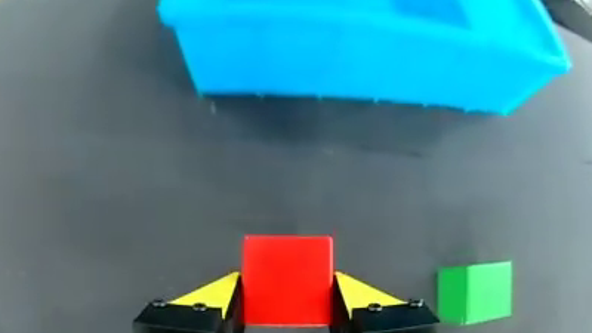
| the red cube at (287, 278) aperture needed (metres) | 0.034 |
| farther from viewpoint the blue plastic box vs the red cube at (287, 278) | blue plastic box |
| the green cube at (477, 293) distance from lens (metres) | 0.119 |
